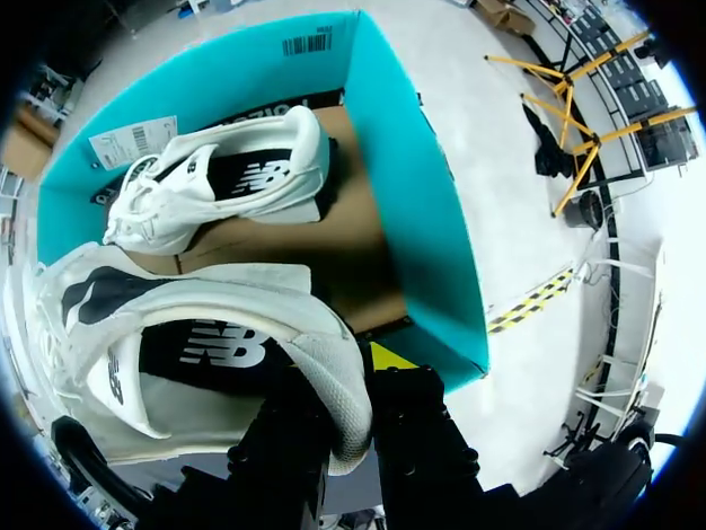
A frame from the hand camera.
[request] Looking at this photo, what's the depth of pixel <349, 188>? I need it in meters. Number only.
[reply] 0.255
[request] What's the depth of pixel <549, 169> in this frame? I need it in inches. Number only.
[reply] 45.3
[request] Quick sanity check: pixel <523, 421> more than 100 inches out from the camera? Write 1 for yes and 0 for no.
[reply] 0
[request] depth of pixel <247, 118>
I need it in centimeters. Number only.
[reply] 21.7
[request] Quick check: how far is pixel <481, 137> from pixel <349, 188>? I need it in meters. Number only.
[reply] 1.323
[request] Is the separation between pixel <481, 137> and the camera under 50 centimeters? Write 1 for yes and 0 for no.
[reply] 0
